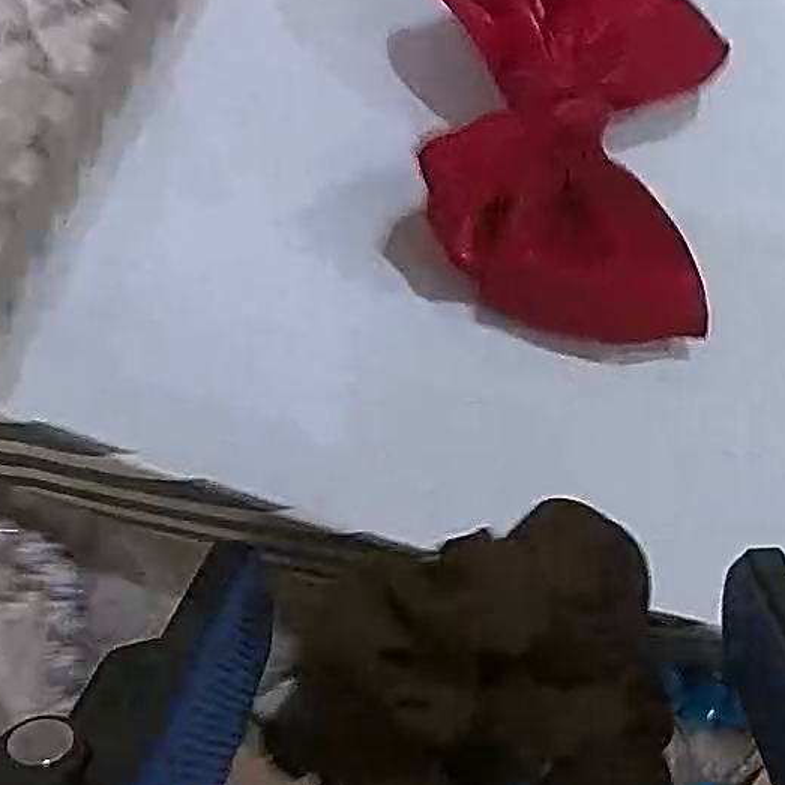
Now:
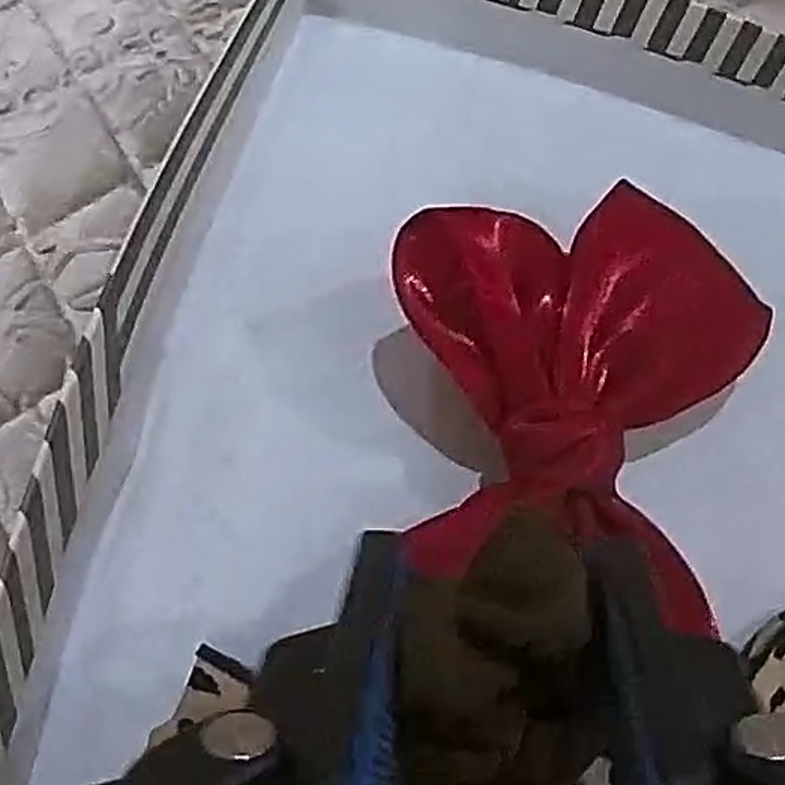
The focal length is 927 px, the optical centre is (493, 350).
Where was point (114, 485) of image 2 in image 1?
[171, 57]
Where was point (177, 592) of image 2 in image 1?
[212, 142]
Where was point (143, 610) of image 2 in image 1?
[179, 153]
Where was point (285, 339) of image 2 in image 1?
out of view
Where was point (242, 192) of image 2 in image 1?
out of view
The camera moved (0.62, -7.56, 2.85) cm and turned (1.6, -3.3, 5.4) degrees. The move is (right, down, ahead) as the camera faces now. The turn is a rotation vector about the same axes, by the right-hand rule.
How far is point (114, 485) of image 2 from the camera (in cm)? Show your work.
Same point in image 1: (171, 57)
Lens distortion: too large to triangulate
Depth by eye: about 15.8 cm
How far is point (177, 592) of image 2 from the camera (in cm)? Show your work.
Same point in image 1: (212, 142)
Lens distortion: too large to triangulate
Depth by eye: about 15.5 cm
